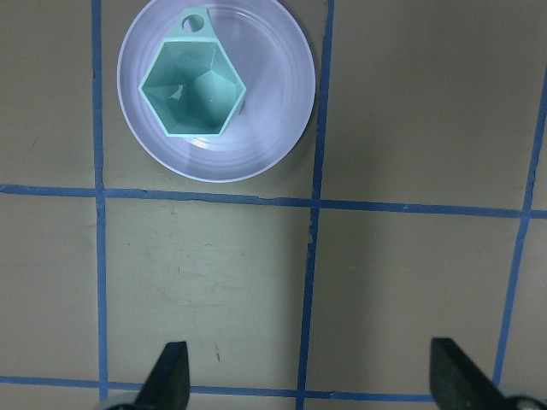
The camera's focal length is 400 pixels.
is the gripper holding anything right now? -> No, there's nothing between the gripper fingers.
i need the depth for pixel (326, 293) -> 47.1 cm
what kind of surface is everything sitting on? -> a beige surface with a blue line grid
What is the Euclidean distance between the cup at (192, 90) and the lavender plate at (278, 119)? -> 9.6 cm
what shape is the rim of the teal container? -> hexagonal
